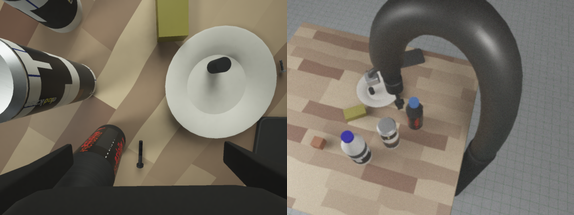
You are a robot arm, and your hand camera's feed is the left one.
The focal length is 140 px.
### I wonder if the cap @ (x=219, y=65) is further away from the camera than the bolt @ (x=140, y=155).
no

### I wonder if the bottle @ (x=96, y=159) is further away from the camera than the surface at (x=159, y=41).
no

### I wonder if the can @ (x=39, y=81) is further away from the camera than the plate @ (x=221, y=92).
no

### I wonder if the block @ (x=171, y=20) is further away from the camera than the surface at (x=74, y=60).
no

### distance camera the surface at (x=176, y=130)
That's 22.3 cm.

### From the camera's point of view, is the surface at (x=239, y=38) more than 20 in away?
no

